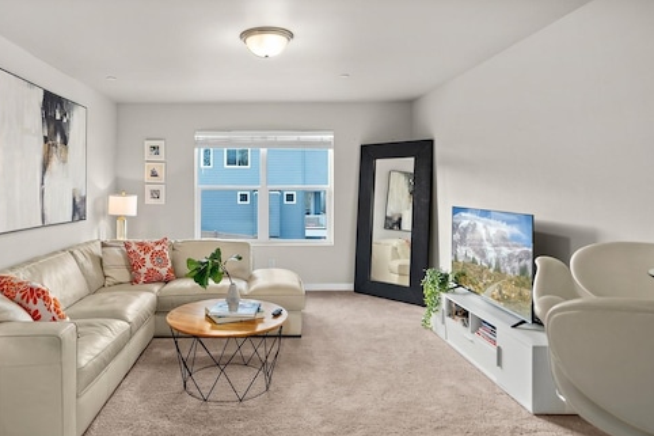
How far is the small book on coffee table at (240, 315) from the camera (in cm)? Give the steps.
Opposite edges: (205, 313), (262, 308)
Real size ≈ 37.3 cm
Size in the image = √((262 − 205)² + (313 − 308)²) = 57 px
Focal length ≈ 540 px
Distance from the camera = focal length × real size / size in the image = 540 × 37.3 / 57 = 353.4 cm
